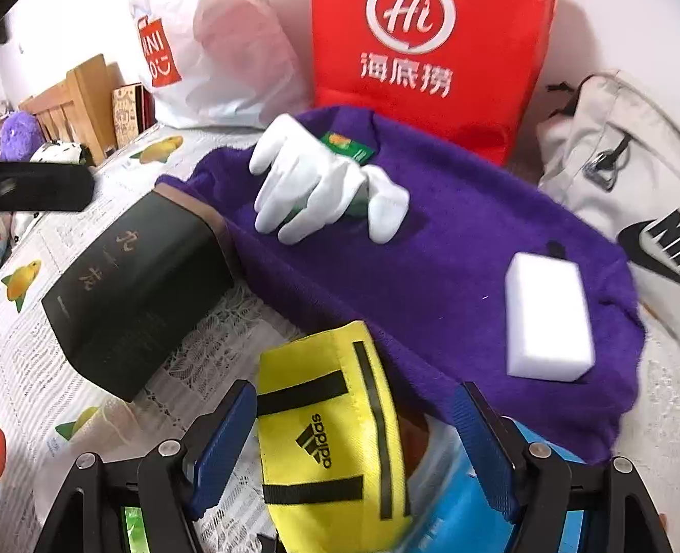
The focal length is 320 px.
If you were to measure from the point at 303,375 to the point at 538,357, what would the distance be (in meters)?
0.126

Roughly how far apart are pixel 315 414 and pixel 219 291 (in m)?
0.110

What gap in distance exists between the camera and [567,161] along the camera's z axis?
0.743 feet

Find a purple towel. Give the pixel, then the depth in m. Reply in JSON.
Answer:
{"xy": [451, 262], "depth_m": 0.220}

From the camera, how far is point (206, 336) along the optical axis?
188 millimetres

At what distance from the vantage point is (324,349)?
137 mm

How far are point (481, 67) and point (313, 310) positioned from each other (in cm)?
24.1

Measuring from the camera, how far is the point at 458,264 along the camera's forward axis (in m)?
0.219

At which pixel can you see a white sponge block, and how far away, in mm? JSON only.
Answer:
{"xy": [548, 318], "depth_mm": 155}

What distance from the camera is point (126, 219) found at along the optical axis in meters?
0.167

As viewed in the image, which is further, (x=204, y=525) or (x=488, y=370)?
(x=488, y=370)

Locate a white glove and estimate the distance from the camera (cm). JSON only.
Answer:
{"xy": [317, 195], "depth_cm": 20.2}

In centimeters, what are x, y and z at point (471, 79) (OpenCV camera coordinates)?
(11.1, -17.5, 21.8)

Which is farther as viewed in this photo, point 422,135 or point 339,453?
point 422,135

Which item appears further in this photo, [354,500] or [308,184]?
[308,184]

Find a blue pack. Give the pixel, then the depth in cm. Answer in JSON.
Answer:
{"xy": [451, 543], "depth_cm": 7.7}

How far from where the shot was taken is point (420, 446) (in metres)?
0.148

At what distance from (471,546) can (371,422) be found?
6.4 cm

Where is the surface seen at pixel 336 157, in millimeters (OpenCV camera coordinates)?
(-3, -82, 205)

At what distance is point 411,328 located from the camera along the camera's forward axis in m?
0.188

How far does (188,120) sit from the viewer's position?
34.6cm
